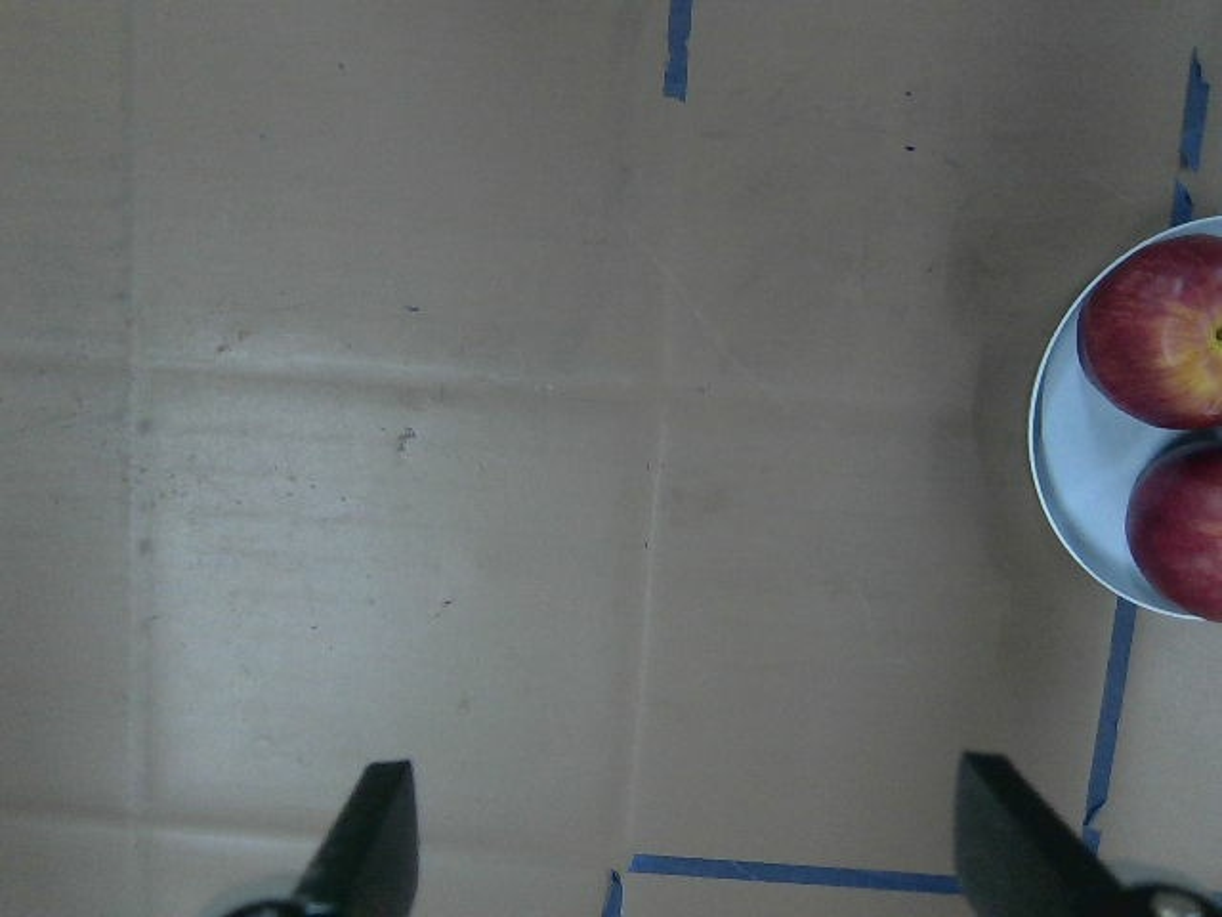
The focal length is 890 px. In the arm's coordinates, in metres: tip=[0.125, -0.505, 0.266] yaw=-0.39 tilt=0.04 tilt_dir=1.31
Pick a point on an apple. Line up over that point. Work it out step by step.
Apple: pixel (1152, 316)
Spot straight below the gripper: (648, 546)
Offset right in the image ≈ 0.197 m
Offset up in the image ≈ 0.098 m
Image right, in the arm's axes = (cos(yaw), sin(yaw)) = (cos(-0.39), sin(-0.39)) = (0.925, -0.380)
Image up, in the arm's axes = (-sin(yaw), cos(yaw)) = (0.380, 0.925)
Move = offset right · image right + offset up · image up = 0.197 · (0.925, -0.380) + 0.098 · (0.380, 0.925) = (0.219, 0.016) m
Target = tip + move = (0.125, -0.505) + (0.219, 0.016) = (0.344, -0.489) m
Length of the move = √(0.219² + 0.016²) = 0.220 m
Lined up to begin with (within 0.02 m)? 0.220 ≥ 0.02, so no
